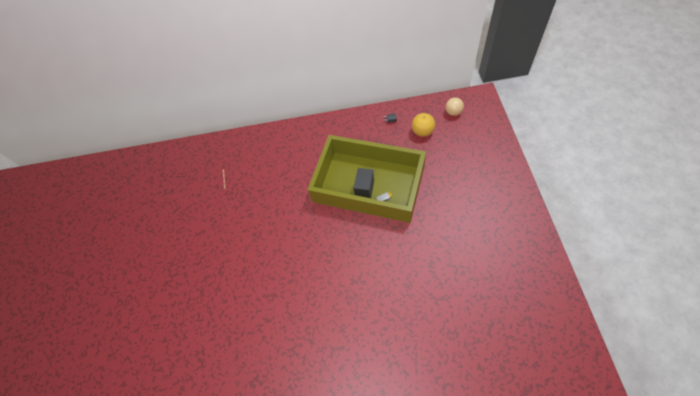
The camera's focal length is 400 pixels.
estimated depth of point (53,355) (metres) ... 1.06
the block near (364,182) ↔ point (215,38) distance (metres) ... 0.69
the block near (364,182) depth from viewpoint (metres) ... 1.14
